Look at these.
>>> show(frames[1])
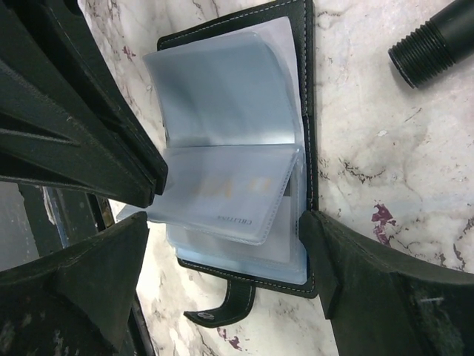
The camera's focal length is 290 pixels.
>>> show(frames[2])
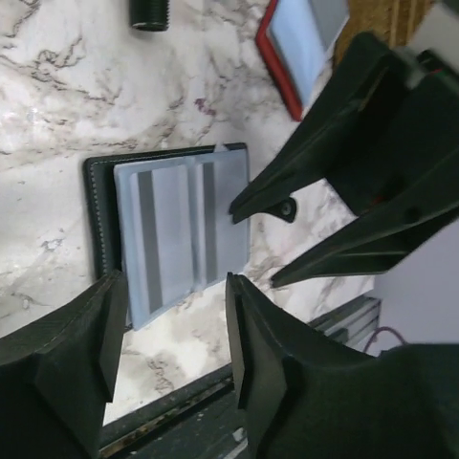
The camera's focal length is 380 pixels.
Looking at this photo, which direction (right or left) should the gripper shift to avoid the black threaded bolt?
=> right
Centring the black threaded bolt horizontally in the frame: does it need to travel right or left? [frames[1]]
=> left
